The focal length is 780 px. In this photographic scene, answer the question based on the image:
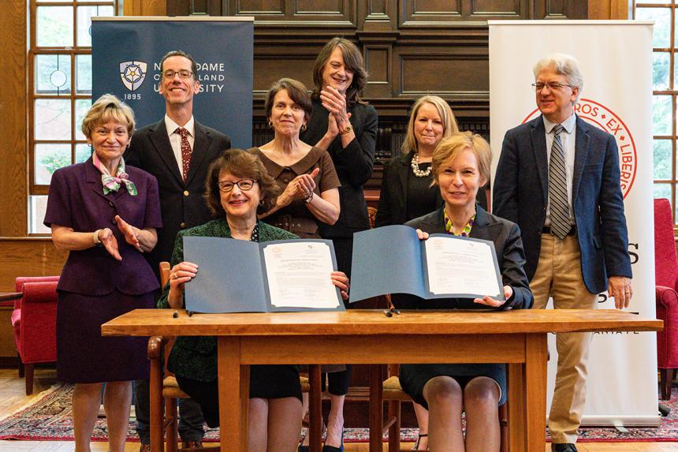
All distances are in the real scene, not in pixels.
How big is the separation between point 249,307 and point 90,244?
944 mm

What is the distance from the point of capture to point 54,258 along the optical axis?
6.08 meters

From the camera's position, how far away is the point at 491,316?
2.19 metres

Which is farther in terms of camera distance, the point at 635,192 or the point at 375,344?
the point at 635,192

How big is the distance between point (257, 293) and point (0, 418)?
9.34 feet

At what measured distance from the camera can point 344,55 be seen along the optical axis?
353cm

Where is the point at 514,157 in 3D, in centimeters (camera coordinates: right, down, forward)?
(79, -31, 352)

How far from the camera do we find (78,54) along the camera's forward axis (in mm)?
6391

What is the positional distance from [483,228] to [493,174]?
1679 mm

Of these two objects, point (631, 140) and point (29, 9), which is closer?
point (631, 140)

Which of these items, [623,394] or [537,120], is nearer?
[537,120]

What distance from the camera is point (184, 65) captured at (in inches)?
138

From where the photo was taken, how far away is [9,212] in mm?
6188

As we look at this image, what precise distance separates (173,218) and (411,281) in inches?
59.7

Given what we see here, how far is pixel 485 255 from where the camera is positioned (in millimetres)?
2344

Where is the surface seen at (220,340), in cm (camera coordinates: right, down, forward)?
(-33, 31, 215)

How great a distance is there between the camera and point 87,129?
3.03 metres

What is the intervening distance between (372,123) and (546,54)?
3.83 feet

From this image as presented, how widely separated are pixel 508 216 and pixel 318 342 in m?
1.58

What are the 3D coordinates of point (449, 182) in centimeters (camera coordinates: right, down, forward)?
(37, -14, 259)

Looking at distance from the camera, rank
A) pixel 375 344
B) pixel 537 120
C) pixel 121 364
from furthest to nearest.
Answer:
pixel 537 120
pixel 121 364
pixel 375 344

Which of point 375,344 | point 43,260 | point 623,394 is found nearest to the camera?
point 375,344

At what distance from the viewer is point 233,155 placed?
262 cm
